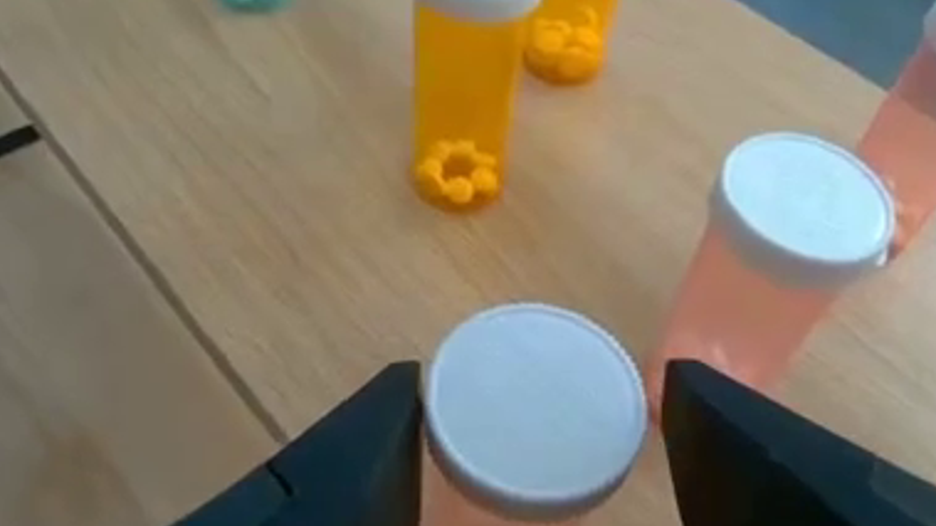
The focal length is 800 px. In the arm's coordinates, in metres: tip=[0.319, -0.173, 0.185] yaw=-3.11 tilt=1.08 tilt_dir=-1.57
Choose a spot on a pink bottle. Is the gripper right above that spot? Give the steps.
Pink bottle: at (524, 458)
Where the gripper would land: (558, 390)
Offset right in the picture ≈ -0.005 m
Offset up in the picture ≈ -0.013 m
Picture right, in the arm's axes = (cos(yaw), sin(yaw)) = (cos(-3.11), sin(-3.11)) = (-1.000, -0.032)
Picture up, in the arm's axes = (-sin(yaw), cos(yaw)) = (0.032, -1.000)
Move = offset right × picture right + offset up × picture up = -0.005 × (-1.000, -0.032) + (-0.013) × (0.032, -1.000) = (0.005, 0.013) m
New position = tip + move = (0.319, -0.173) + (0.005, 0.013) = (0.324, -0.160) m
Distance to move = √(0.005² + 0.013²) = 0.014 m
Lined up (within 0.02 m)? 0.014 < 0.02, so yes
